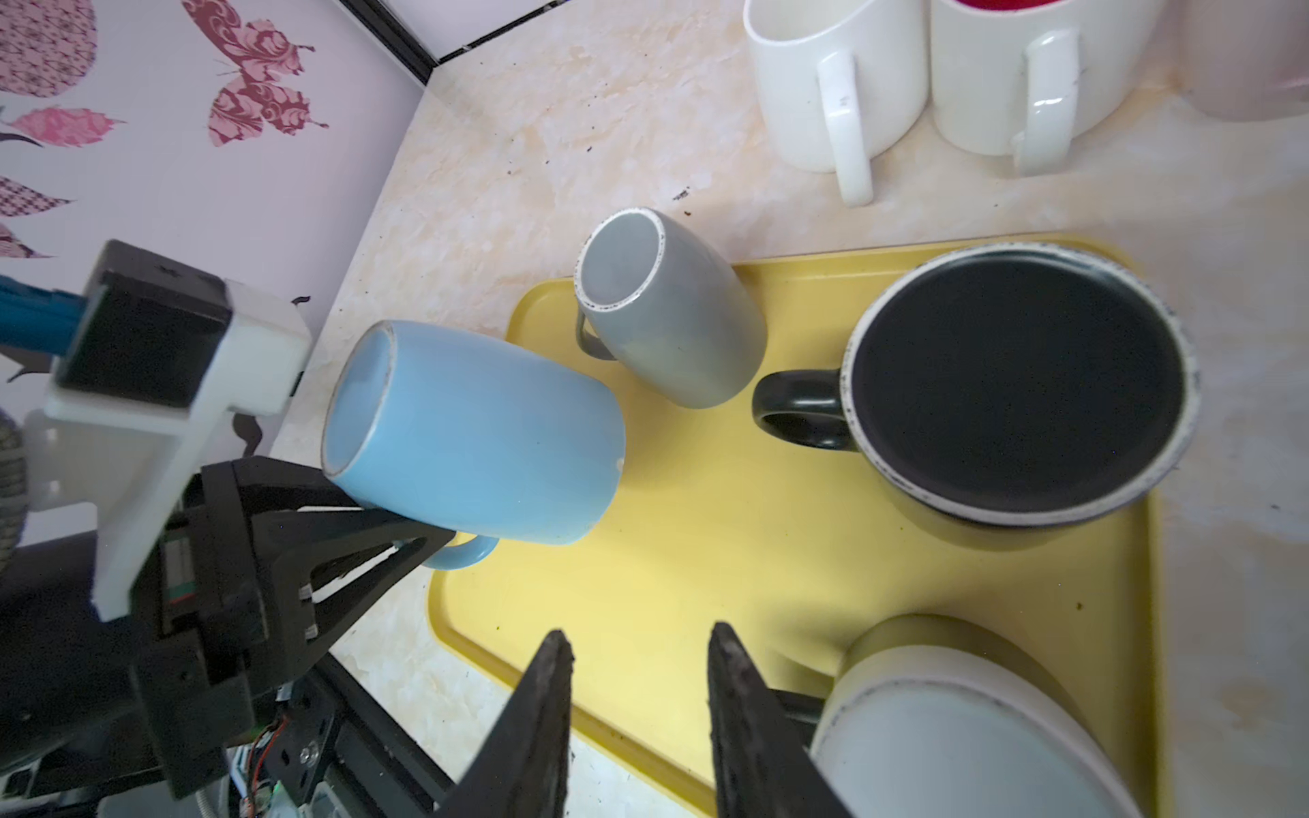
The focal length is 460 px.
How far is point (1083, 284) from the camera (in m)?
0.128
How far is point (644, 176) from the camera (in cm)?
38.6
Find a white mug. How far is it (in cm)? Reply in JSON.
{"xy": [1033, 63], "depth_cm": 18.4}
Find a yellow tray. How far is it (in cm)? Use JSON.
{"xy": [757, 532], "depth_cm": 24.7}
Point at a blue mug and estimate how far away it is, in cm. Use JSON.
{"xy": [474, 438], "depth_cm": 16.4}
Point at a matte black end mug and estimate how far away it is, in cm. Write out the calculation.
Pixel: (1011, 390)
Opposite edges: (931, 505), (1048, 245)
Size in pixels = sqrt((1048 - 931)^2 + (505 - 245)^2) = 285 px
True size ≈ 8.0 cm
Depth = focal length * true size / size in pixels = 460 * 8.0 / 285 = 12.9 cm
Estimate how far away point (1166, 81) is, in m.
0.213
